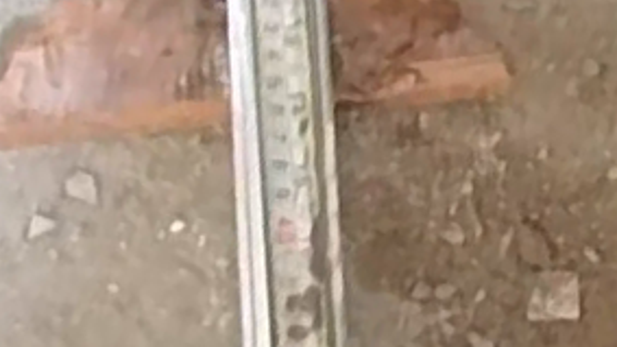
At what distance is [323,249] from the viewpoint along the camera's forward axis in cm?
44.3

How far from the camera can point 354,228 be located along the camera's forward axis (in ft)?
1.636

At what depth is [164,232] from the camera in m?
0.508

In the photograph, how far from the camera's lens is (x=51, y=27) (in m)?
0.484

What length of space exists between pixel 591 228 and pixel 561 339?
44 millimetres

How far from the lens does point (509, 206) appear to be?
496mm

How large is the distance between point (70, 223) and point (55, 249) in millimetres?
11

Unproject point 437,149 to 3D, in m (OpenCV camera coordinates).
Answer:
(0.050, -0.009, 0.504)

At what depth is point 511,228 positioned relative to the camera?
49.4cm

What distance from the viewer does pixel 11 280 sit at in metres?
0.508

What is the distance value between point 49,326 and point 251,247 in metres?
0.100

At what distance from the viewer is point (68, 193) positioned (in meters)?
0.514

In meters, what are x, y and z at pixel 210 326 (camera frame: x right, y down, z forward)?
(-0.037, 0.057, 0.498)

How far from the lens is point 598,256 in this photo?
489mm

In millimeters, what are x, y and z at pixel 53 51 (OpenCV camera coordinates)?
(-92, -45, 483)
